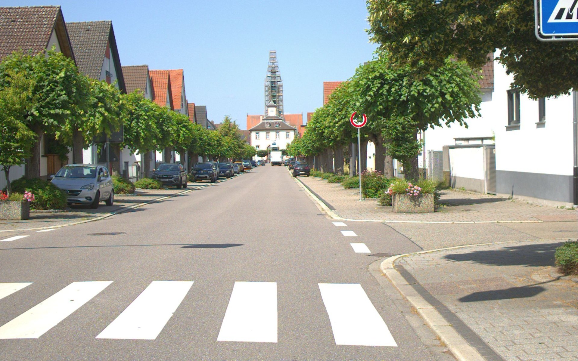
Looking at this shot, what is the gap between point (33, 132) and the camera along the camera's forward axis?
91.1 ft

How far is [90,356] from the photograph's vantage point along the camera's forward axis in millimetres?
7977

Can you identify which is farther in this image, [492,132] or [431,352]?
[492,132]

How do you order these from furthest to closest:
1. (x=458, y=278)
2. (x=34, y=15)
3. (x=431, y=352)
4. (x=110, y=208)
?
(x=34, y=15) → (x=110, y=208) → (x=458, y=278) → (x=431, y=352)

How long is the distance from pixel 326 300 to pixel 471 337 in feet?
8.89

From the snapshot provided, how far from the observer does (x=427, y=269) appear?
14015 mm

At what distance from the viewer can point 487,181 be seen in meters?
37.9

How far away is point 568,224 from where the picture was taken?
22.9 m

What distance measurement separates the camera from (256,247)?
57.5 ft

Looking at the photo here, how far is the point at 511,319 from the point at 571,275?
2441mm

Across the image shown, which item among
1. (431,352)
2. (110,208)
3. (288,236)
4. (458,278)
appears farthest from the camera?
(110,208)

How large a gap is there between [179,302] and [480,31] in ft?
15.2

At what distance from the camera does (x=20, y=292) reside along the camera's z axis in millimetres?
12079

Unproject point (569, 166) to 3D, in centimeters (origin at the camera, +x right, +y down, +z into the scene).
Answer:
(725, -25, 2649)

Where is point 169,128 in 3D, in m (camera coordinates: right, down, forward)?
(-6.76, -2.77, 59.34)

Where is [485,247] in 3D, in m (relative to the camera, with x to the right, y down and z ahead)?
(3.34, 1.17, 17.32)

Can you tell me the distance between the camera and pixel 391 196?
3088cm

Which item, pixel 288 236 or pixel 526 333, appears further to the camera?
pixel 288 236

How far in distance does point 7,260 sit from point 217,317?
7.07 m

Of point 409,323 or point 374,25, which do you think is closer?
point 409,323

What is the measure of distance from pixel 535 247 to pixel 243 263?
16.4ft

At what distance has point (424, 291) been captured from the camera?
12.1m

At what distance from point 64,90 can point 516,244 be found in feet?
57.6
